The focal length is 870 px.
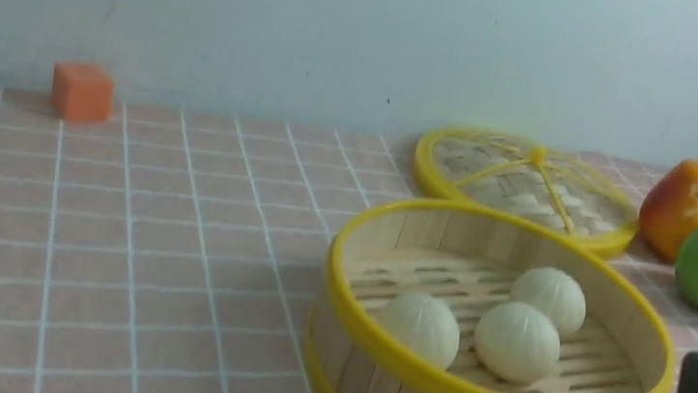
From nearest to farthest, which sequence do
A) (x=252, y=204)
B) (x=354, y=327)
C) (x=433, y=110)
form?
1. (x=354, y=327)
2. (x=252, y=204)
3. (x=433, y=110)

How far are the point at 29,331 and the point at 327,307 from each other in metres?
0.165

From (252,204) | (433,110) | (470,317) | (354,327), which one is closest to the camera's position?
(354,327)

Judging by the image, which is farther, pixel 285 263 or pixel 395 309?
pixel 285 263

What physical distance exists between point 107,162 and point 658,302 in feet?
1.509

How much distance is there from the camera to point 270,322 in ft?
1.851

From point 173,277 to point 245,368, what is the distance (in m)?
0.094

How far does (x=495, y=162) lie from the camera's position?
81.2cm

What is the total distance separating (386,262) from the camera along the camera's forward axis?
602 millimetres

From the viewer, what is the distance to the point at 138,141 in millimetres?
731

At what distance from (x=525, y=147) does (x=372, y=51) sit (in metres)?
0.192

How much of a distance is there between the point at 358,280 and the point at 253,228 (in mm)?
122

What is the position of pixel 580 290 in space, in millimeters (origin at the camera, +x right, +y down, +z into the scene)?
(153, 63, 567)

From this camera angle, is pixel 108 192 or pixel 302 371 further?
pixel 108 192

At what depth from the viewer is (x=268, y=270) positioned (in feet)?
2.018

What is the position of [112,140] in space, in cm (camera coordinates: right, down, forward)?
(-19.0, -4.5, 71.9)

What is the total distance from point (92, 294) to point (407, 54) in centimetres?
40.3

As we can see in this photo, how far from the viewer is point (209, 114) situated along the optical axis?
80.9 cm

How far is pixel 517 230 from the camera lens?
62.1cm

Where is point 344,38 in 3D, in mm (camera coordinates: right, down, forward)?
(-4, -144, 797)

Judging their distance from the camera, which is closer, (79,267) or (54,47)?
(79,267)

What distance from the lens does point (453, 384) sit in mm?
441

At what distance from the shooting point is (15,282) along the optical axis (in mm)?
532
